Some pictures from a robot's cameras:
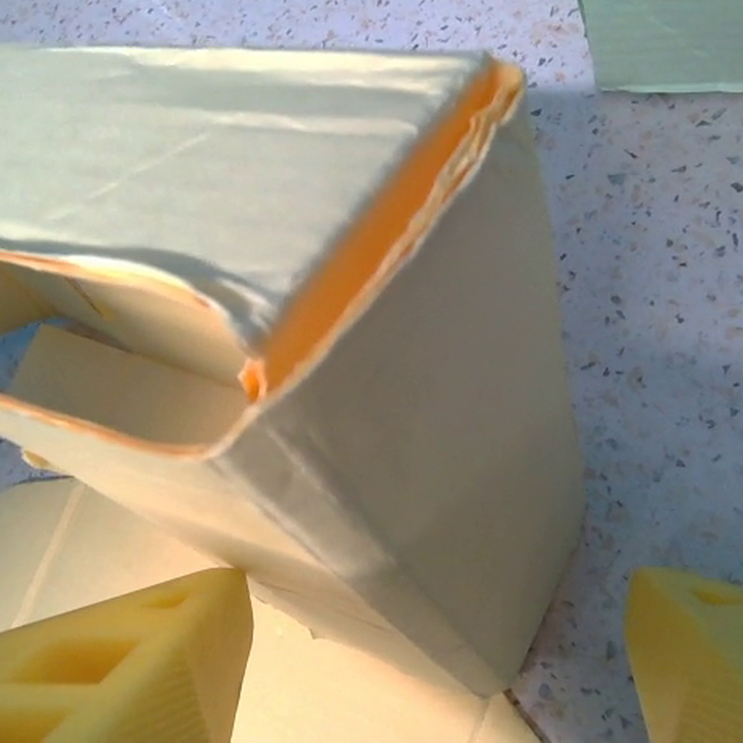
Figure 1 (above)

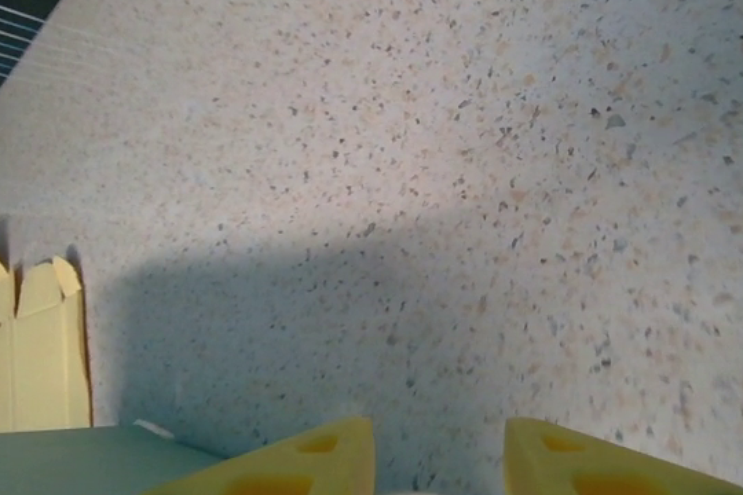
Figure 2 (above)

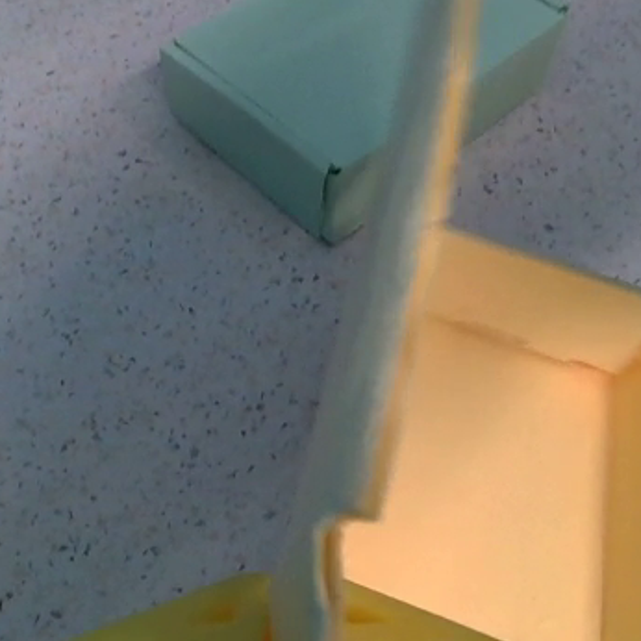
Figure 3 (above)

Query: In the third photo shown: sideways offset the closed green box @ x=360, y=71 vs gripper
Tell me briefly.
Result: Probably 2.9 cm to the right.
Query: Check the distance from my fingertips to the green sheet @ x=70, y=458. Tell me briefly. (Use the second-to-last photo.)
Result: approx 22.7 cm
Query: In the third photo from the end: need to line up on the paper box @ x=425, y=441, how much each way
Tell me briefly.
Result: About 0.1 cm to the left and 3.7 cm up.
